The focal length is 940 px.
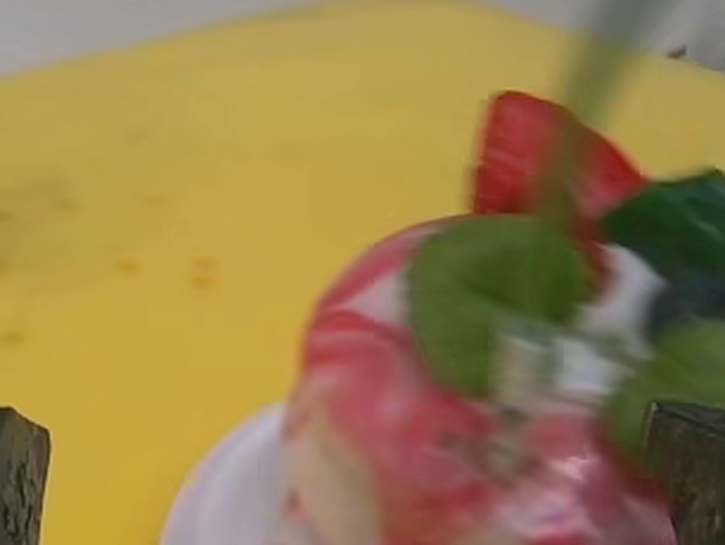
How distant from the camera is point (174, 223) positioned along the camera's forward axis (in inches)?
11.89

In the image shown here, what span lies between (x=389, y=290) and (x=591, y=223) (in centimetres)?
3.0

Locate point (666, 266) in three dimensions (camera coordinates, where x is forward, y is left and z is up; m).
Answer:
(0.134, -0.041, 0.001)

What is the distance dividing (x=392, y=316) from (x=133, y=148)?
0.778ft

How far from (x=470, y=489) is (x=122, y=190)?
0.229m

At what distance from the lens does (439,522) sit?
4.58 inches

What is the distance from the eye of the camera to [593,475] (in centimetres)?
11.6

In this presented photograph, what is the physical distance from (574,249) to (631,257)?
0.010 m

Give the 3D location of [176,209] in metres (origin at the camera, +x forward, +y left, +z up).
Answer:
(0.310, 0.062, 0.021)

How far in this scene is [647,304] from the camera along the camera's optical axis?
0.127 m

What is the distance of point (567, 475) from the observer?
0.116 m

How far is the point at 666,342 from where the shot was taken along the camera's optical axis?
12.2 centimetres

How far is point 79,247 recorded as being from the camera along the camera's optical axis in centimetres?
28.2

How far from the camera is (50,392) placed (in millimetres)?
224

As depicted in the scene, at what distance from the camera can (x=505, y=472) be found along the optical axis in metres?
0.116

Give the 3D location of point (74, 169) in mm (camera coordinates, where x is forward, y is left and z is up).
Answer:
(326, 102, 37)

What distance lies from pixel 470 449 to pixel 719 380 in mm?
31
